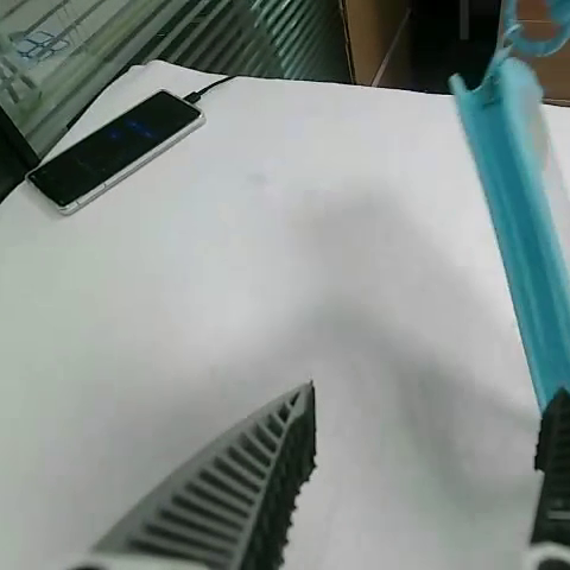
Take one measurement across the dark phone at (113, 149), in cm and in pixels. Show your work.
Actual size ≈ 17.2 cm
Opposite edges: (45, 196), (187, 101)
Size in the image = √((187 - 45)² + (196 - 101)²) = 171 px
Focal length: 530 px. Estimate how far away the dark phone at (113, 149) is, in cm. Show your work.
Distance from the camera = focal length · actual size / size in the image = 530 · 17.2 / 171 = 53.3 cm
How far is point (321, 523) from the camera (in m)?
0.306
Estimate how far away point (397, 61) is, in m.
1.486
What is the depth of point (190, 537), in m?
0.082
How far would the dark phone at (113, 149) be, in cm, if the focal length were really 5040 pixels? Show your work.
Distance from the camera = focal length · actual size / size in the image = 5040 · 17.2 / 171 = 506.9 cm
